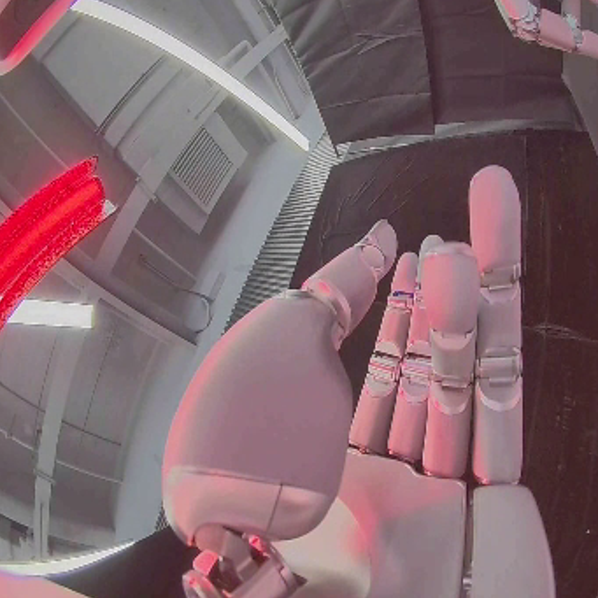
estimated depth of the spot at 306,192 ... 147.4 cm
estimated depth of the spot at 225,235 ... 219.2 cm
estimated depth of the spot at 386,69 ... 86.9 cm
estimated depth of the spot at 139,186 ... 156.0 cm
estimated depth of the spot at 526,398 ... 46.0 cm
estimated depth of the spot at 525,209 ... 60.7 cm
